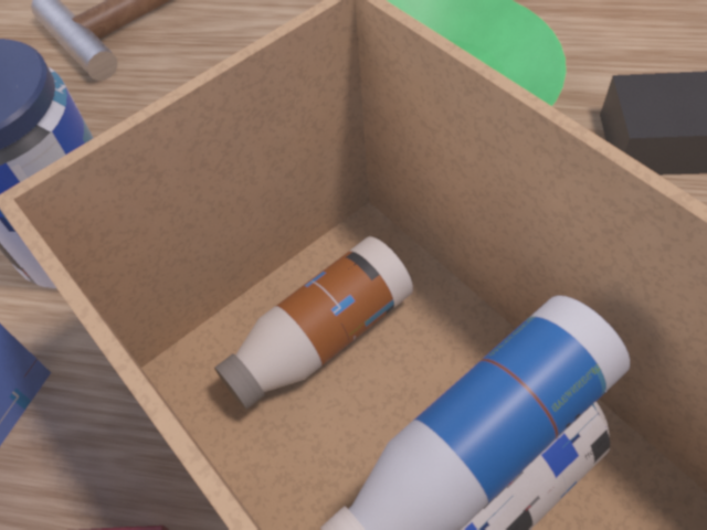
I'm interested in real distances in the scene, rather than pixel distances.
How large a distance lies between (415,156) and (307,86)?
2.89 inches

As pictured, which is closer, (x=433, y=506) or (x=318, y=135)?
(x=433, y=506)

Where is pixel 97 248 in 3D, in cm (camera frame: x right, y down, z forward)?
(-12.5, -0.8, 33.1)

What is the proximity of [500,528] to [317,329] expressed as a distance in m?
0.139

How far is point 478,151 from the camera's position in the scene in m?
0.339

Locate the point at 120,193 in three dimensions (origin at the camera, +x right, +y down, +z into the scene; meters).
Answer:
(-0.109, -0.033, 0.319)

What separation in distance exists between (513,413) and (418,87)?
0.166 m

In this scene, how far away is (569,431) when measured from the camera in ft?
1.063

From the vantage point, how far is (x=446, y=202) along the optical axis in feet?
1.292

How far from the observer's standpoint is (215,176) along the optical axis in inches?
14.01

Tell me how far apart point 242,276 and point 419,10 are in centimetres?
28.4

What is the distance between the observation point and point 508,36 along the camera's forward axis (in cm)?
54.9

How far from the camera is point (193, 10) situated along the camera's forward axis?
0.615 metres

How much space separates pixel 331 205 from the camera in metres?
0.450

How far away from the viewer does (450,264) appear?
0.438 metres

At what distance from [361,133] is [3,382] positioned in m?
0.255

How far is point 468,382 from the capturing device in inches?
11.50

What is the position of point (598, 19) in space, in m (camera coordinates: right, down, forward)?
(0.200, -0.201, 0.572)
